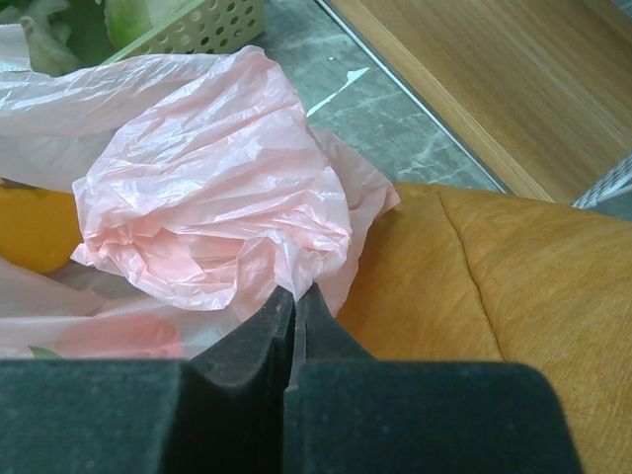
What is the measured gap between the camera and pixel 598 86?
35.6 centimetres

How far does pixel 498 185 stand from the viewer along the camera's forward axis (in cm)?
35.0

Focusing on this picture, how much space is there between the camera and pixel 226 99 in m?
0.160

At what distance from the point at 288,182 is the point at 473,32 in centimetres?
30.8

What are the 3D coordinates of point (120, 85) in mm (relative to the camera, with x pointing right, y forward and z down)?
(-76, 166, -59)

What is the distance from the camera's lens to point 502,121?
0.351 m

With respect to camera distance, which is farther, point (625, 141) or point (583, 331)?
point (625, 141)

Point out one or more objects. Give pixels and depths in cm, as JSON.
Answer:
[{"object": "pink bag", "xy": [215, 197], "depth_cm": 15.3}, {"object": "tote", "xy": [580, 297], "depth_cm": 13.2}]

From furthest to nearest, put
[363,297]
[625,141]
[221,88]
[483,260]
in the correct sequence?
1. [625,141]
2. [363,297]
3. [483,260]
4. [221,88]

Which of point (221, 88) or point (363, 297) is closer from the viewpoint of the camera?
point (221, 88)

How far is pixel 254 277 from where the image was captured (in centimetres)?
14.9

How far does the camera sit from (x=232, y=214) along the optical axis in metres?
0.153

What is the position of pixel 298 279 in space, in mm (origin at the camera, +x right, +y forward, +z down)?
(-5, 132, 13)

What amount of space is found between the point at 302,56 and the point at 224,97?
0.245 m

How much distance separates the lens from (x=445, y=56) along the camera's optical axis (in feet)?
1.196

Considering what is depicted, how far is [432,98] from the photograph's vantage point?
35.7cm

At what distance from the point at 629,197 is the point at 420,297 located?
0.245 metres

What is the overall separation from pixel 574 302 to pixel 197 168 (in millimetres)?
132
